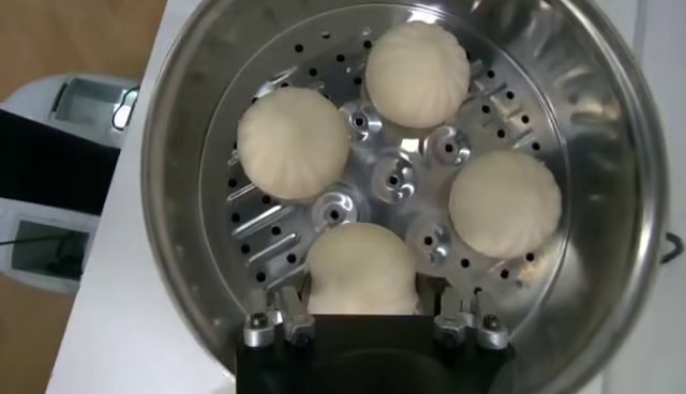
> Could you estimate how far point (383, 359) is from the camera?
I'd estimate 13.6 centimetres.
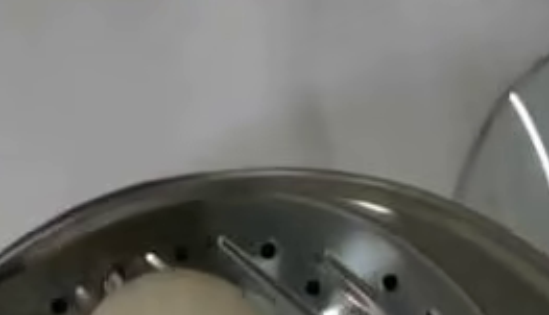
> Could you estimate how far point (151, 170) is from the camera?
I'd estimate 41.2 centimetres.
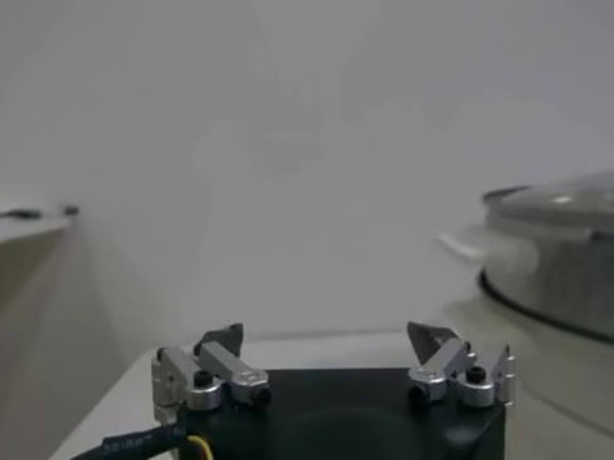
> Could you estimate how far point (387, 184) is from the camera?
I'd estimate 59.3 centimetres.
